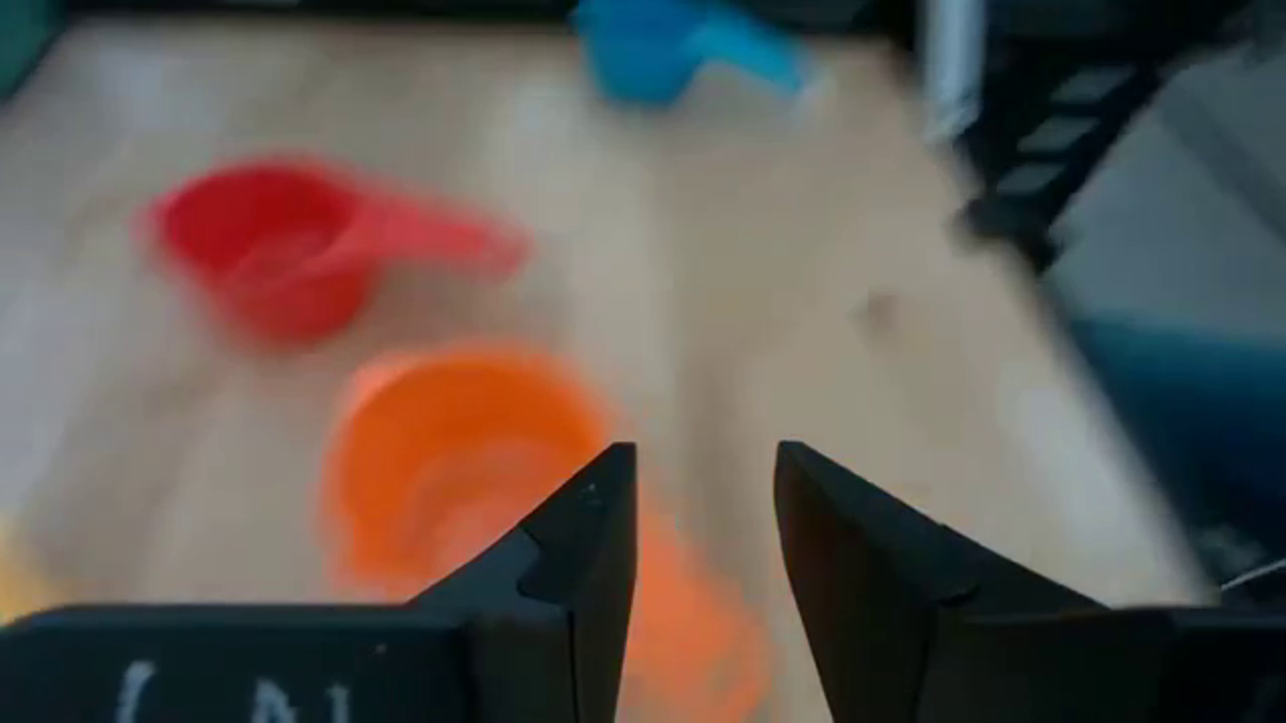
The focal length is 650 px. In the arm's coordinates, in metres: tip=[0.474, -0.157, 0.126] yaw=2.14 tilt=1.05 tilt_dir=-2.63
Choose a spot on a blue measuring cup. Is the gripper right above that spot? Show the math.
Blue measuring cup: at (650, 39)
Spot straight below the gripper: (643, 680)
Gap right in the picture ≈ -0.002 m
Gap up in the picture ≈ 0.336 m
Picture right, in the arm's axes = (cos(yaw), sin(yaw)) = (cos(2.14), sin(2.14)) = (-0.539, 0.842)
Picture up, in the arm's axes = (-sin(yaw), cos(yaw)) = (-0.842, -0.539)
Move = gap right · picture right + gap up · picture up = -0.002 · (-0.539, 0.842) + 0.336 · (-0.842, -0.539) = (-0.282, -0.183) m
New position = tip + move = (0.474, -0.157) + (-0.282, -0.183) = (0.192, -0.340) m
Length of the move = √((-0.282)² + (-0.183)²) = 0.336 m
Lined up (within 0.02 m)? 0.336 ≥ 0.02, so no
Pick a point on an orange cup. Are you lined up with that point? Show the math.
Orange cup: at (475, 424)
Spot straight below the gripper: (643, 680)
Gap right in the picture ≈ -0.062 m
Gap up in the picture ≈ 0.076 m
Picture right, in the arm's axes = (cos(yaw), sin(yaw)) = (cos(2.14), sin(2.14)) = (-0.539, 0.842)
Picture up, in the arm's axes = (-sin(yaw), cos(yaw)) = (-0.842, -0.539)
Move = gap right · picture right + gap up · picture up = -0.062 · (-0.539, 0.842) + 0.076 · (-0.842, -0.539) = (-0.031, -0.093) m
New position = tip + move = (0.474, -0.157) + (-0.031, -0.093) = (0.443, -0.250) m
Length of the move = √((-0.031)² + (-0.093)²) = 0.098 m
Lined up (within 0.02 m)? 0.098 ≥ 0.02, so no
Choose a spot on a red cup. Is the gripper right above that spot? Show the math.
Red cup: at (284, 231)
Spot straight below the gripper: (643, 680)
Gap right in the picture ≈ -0.159 m
Gap up in the picture ≈ 0.169 m
Picture right, in the arm's axes = (cos(yaw), sin(yaw)) = (cos(2.14), sin(2.14)) = (-0.539, 0.842)
Picture up, in the arm's axes = (-sin(yaw), cos(yaw)) = (-0.842, -0.539)
Move = gap right · picture right + gap up · picture up = -0.159 · (-0.539, 0.842) + 0.169 · (-0.842, -0.539) = (-0.057, -0.225) m
New position = tip + move = (0.474, -0.157) + (-0.057, -0.225) = (0.417, -0.382) m
Length of the move = √((-0.057)² + (-0.225)²) = 0.232 m
Lined up (within 0.02 m)? 0.232 ≥ 0.02, so no
